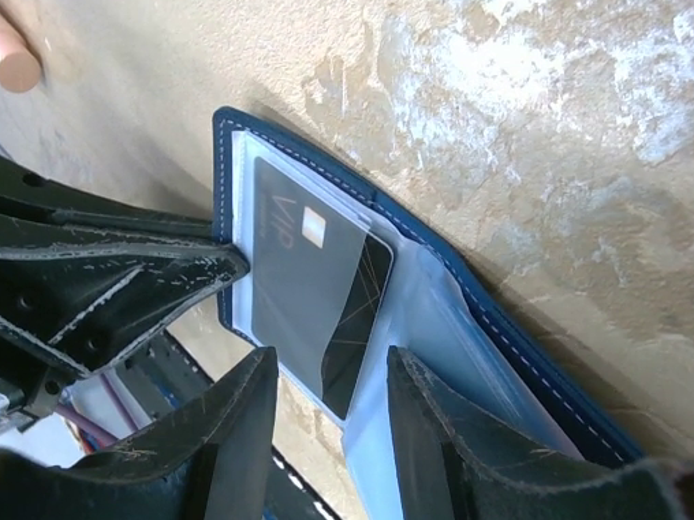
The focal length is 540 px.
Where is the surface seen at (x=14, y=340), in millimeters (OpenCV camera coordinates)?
(-121, 29, 189)

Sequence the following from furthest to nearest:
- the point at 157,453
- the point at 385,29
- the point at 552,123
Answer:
the point at 385,29
the point at 552,123
the point at 157,453

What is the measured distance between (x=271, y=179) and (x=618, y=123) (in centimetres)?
9.8

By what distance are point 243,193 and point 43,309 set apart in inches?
3.59

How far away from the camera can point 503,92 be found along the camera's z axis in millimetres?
107

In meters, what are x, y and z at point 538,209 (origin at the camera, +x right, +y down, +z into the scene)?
(0.039, -0.010, 0.110)

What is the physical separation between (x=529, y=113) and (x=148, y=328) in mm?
158

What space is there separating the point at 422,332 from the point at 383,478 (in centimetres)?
5.8

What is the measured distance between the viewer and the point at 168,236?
18.8 centimetres

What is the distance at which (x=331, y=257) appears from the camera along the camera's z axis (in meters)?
0.16

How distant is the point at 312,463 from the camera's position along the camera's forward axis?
238 millimetres

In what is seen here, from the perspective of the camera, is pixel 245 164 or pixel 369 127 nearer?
pixel 369 127

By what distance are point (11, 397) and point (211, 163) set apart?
0.384 feet

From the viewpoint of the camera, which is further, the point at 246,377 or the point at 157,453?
the point at 246,377

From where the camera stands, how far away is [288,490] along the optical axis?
0.27 meters

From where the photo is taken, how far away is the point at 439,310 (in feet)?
0.43

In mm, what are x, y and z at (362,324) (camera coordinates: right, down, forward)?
(5, 19, 159)

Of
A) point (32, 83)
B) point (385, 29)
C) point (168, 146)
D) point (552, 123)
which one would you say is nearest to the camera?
point (552, 123)

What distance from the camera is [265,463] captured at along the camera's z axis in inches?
4.86

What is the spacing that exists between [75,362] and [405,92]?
0.523 ft

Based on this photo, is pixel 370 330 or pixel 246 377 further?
pixel 370 330

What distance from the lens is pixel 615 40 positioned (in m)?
0.09

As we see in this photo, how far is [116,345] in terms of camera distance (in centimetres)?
20.6
